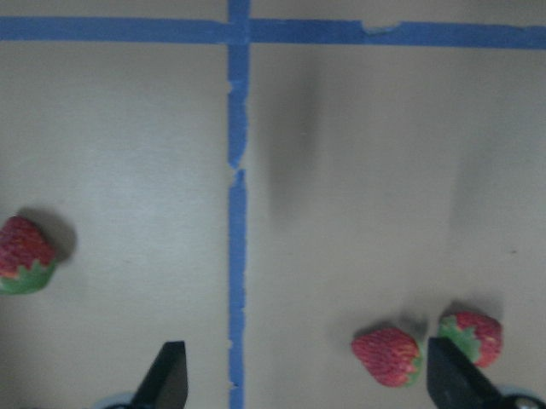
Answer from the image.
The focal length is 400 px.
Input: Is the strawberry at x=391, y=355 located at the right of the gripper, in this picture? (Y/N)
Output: Y
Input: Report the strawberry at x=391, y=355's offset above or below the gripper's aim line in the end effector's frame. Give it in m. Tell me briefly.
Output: The gripper should go 0.029 m down.
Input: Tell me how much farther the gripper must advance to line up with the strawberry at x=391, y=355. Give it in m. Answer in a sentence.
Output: Projected onto the approach axis, the distance from the fingertips to the strawberry at x=391, y=355 comes to 0.053 m.
